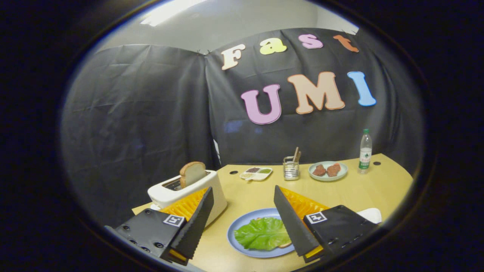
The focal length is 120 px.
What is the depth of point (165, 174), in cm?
68.7
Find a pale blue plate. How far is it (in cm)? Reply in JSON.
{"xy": [266, 212], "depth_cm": 31.3}
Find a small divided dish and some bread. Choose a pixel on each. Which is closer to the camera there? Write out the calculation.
Small divided dish: at (256, 173), depth ≈ 67.2 cm
Bread: at (192, 171), depth ≈ 29.7 cm
Depths: 29.7 < 67.2
Closer: bread
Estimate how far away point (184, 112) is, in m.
0.881
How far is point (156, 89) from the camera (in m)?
0.667
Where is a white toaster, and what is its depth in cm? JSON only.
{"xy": [165, 193], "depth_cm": 22.0}
